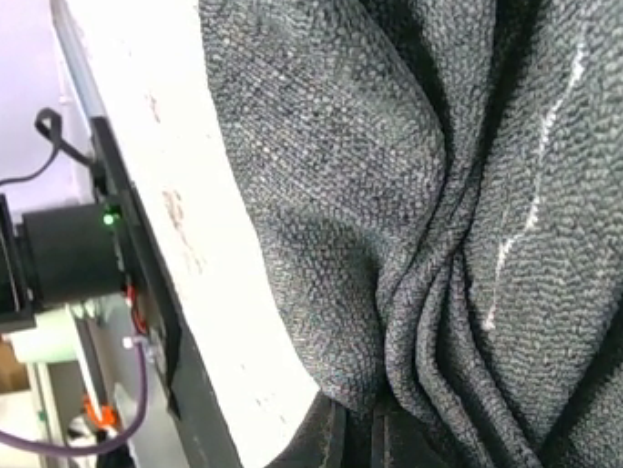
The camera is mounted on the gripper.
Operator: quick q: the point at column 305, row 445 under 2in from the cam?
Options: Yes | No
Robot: No
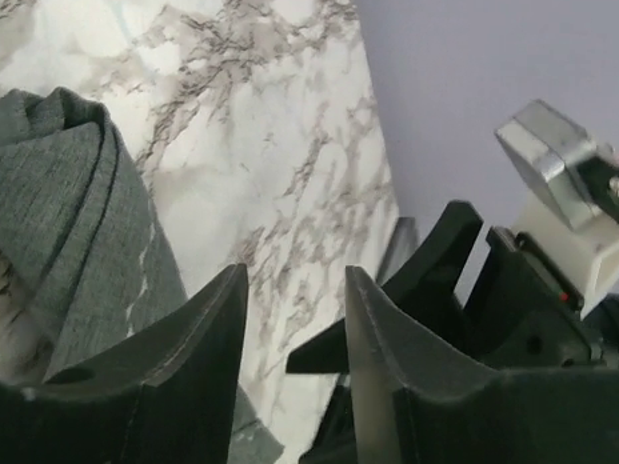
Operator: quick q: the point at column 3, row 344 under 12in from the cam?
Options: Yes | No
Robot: Yes
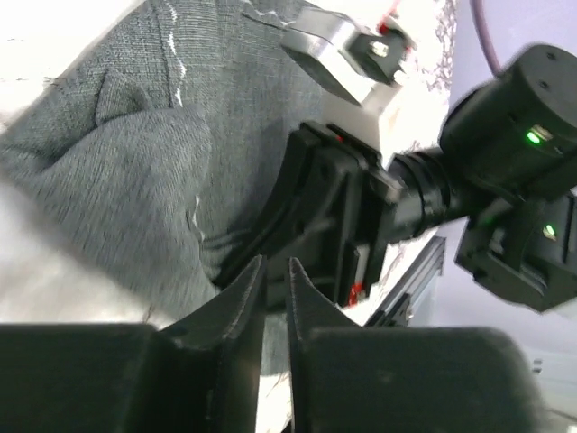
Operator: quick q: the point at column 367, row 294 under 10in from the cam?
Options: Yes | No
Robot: Yes
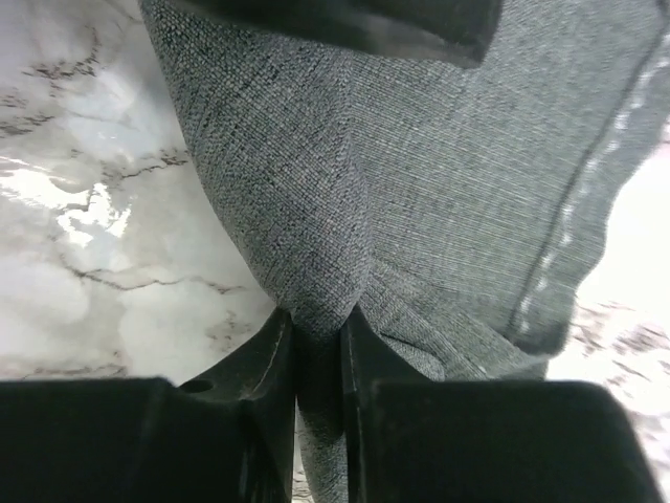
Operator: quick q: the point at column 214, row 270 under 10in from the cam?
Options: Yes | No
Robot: Yes
